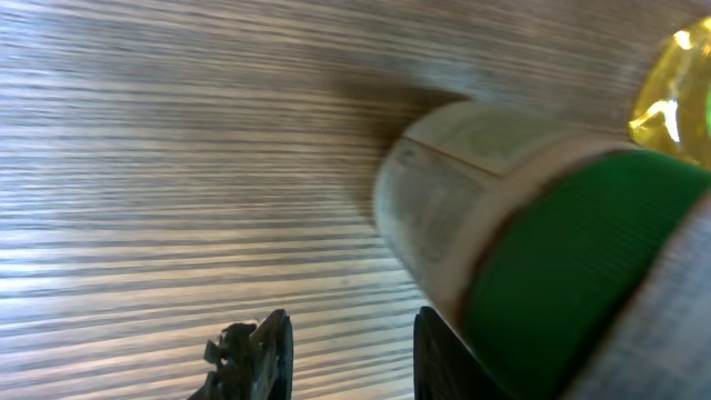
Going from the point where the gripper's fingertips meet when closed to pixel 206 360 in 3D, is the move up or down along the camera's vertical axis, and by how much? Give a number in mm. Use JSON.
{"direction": "down", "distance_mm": 30}

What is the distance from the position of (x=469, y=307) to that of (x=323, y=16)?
8.7 cm

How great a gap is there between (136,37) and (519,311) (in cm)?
11.0

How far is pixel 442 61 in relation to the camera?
0.120 meters

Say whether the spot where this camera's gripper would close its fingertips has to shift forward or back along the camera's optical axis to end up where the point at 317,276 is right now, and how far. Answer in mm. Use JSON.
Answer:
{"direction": "forward", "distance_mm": 47}

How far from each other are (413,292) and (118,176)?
12.3 centimetres

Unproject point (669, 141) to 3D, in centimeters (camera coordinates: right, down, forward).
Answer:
(14.7, -2.8, 16.8)

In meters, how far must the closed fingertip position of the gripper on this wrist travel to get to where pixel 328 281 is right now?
0.051

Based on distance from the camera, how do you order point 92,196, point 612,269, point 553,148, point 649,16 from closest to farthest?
point 612,269
point 553,148
point 92,196
point 649,16

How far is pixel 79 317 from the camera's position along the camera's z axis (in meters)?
0.118

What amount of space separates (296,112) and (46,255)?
0.086 meters

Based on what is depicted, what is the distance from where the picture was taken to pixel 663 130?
6.51 inches

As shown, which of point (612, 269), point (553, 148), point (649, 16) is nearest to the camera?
point (612, 269)

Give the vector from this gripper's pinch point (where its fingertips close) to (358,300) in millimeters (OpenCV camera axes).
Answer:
(2, 9, 60)

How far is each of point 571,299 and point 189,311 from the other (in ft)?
0.401

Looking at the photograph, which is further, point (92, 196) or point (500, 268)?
point (92, 196)

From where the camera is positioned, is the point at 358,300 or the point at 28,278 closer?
the point at 28,278

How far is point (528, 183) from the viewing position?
0.077 meters

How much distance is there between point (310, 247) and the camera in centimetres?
13.5

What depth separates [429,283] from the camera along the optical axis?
94 mm

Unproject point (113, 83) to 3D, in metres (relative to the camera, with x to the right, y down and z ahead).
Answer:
(-0.064, -0.031, 0.094)

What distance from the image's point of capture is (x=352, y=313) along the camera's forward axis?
0.157m

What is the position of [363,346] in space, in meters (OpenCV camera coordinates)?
(0.003, 0.068, 0.169)

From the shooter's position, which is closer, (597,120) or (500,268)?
(500,268)

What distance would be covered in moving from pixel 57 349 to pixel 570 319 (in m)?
0.153

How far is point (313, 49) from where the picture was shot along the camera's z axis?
106 millimetres

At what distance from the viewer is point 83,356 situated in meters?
0.125
